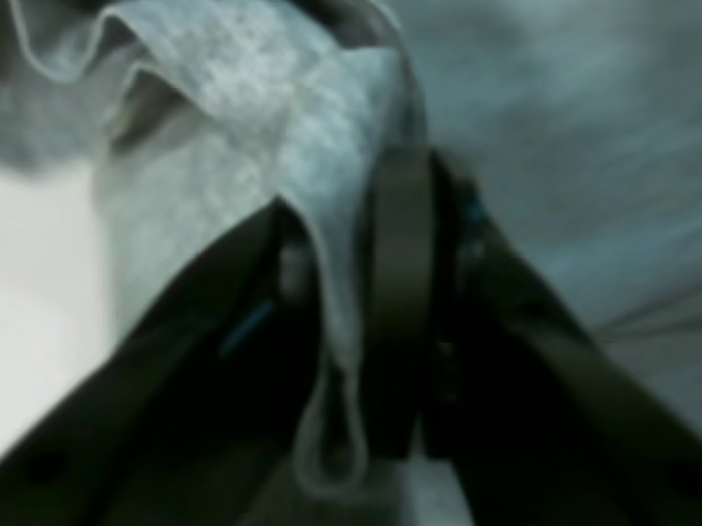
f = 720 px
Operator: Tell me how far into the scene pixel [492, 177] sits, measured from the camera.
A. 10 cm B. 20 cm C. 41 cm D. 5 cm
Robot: B
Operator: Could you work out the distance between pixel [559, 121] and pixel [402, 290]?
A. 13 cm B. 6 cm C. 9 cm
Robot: A
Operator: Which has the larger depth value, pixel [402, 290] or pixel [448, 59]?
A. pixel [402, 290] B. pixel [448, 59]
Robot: B
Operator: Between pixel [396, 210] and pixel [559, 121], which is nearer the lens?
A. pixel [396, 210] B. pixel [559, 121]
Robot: A
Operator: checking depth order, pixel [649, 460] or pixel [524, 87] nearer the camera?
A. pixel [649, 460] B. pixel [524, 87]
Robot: A
